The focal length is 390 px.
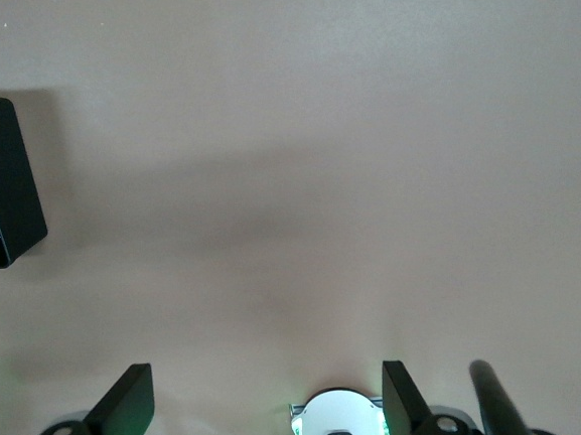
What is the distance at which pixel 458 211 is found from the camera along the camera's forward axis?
0.599 metres

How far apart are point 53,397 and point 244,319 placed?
446mm

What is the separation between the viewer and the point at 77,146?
602 millimetres

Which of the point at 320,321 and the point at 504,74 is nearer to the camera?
the point at 504,74

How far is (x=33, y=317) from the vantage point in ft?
2.346

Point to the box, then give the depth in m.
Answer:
[5,185], 0.552 m

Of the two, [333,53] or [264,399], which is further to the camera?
[264,399]

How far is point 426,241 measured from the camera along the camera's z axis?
618mm

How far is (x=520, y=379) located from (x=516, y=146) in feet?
1.407

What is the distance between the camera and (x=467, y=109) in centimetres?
55.0

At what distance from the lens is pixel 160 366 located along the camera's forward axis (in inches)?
28.90

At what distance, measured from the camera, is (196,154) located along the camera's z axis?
595 mm

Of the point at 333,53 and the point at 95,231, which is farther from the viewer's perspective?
the point at 95,231

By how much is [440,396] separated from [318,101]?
0.578 metres

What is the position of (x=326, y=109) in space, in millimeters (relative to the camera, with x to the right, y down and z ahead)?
(52, -155, 562)

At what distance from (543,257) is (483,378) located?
56.7cm

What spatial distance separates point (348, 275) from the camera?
25.46 inches

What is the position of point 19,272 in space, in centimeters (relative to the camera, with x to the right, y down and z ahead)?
(-47.8, 9.7, 68.4)
